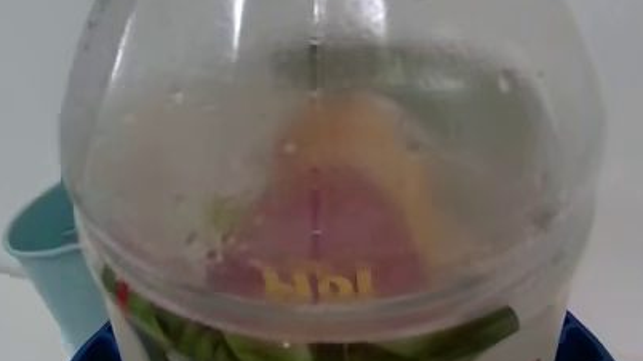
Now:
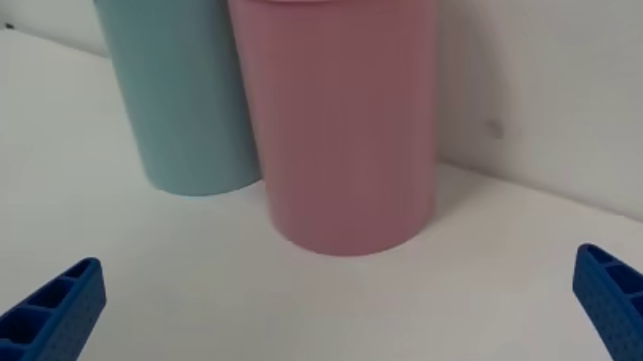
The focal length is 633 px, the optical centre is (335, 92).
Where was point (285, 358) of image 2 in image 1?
out of view
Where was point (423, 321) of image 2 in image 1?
out of view
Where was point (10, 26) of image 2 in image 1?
out of view
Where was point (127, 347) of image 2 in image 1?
out of view
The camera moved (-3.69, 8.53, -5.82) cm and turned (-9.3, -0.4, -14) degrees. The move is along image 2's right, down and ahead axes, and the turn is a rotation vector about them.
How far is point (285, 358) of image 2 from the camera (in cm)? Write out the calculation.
Match in image 1: out of view, so can't triangulate
Depth ≈ 41.4 cm
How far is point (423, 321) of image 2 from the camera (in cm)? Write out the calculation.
Match in image 1: out of view, so can't triangulate
Depth ≈ 43.1 cm
